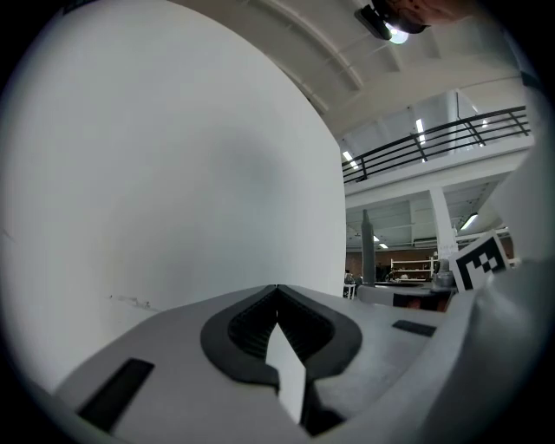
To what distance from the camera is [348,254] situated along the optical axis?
616.3 cm

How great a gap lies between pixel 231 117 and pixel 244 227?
0.34 meters

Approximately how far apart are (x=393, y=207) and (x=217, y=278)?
359.9 centimetres

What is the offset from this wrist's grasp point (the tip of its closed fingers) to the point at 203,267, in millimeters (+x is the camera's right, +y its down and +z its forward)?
(-157, 39, 129)

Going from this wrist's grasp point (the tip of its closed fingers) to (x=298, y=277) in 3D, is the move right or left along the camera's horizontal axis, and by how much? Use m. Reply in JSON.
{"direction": "right", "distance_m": 0.062}

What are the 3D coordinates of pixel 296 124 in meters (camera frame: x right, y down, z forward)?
(0.091, -0.460, 0.528)

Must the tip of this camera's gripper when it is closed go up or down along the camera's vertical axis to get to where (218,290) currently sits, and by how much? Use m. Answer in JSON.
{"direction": "down", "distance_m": 0.092}

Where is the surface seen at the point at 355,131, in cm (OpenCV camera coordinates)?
(307.6, -357.6, 408.5)

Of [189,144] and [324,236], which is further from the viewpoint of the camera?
[324,236]

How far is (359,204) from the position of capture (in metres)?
2.25

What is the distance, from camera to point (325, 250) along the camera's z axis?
50.4 centimetres

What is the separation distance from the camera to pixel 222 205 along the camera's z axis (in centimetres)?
28.3

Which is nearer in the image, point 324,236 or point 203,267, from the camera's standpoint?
point 203,267

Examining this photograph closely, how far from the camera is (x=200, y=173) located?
0.26 metres

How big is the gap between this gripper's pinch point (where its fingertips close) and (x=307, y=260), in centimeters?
34.3

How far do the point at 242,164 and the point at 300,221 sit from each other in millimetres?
254

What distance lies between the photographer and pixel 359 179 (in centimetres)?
277.8

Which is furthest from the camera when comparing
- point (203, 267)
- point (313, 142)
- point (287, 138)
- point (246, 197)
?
point (313, 142)

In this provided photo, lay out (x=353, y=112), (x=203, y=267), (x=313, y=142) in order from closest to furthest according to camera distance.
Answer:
(x=203, y=267), (x=313, y=142), (x=353, y=112)

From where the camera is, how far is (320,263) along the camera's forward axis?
0.47 meters

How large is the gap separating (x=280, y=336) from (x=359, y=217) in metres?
3.73

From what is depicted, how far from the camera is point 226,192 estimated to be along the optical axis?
0.962 ft

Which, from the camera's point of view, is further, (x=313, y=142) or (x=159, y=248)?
(x=313, y=142)

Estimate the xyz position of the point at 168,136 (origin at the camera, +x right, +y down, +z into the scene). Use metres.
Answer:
(-0.246, -0.195, 0.215)

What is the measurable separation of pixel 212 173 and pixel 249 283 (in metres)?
0.28

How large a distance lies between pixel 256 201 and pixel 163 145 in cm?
26.1

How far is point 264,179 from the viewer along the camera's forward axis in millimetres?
366
